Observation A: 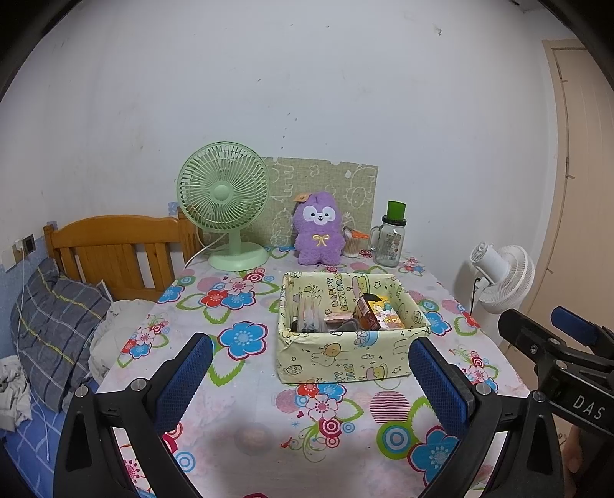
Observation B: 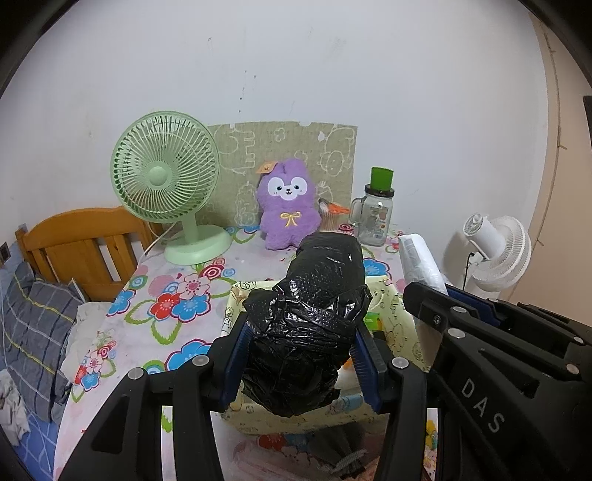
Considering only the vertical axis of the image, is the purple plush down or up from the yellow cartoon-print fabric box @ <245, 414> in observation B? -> Up
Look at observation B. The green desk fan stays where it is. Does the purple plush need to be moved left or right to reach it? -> Left
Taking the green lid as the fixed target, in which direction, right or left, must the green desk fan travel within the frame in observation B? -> Right
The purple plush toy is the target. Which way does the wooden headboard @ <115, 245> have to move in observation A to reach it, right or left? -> Right
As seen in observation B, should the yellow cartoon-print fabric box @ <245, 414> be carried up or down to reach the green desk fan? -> Up
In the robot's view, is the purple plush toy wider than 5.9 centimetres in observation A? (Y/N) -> Y
